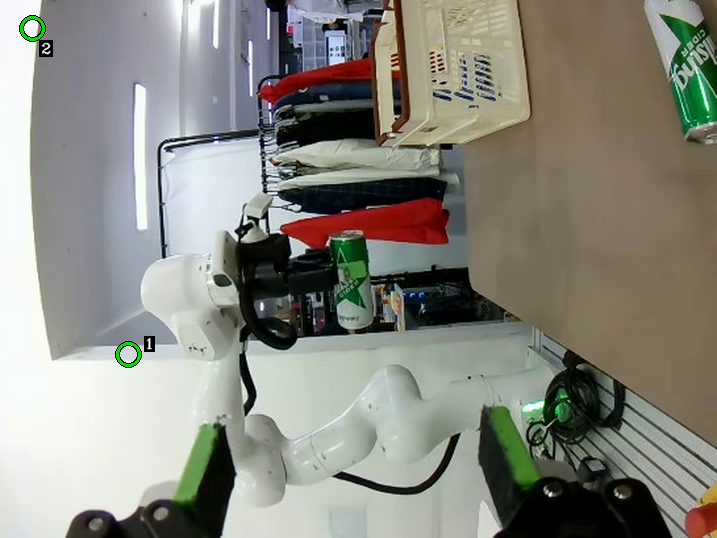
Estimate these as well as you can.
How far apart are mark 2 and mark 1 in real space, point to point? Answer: About 172 centimetres
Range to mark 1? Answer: About 201 centimetres
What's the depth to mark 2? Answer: About 174 centimetres
